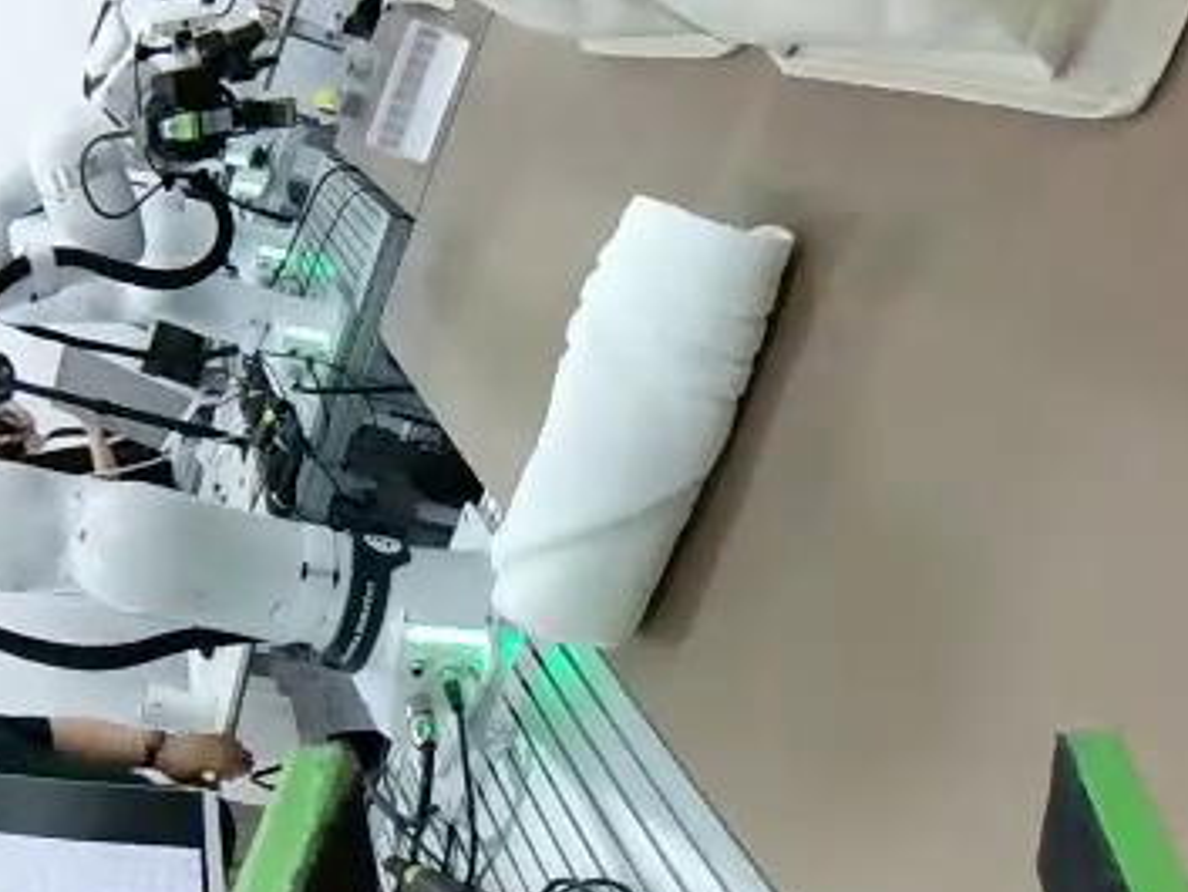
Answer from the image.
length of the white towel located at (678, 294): 0.200 m
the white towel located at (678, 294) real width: 0.080 m
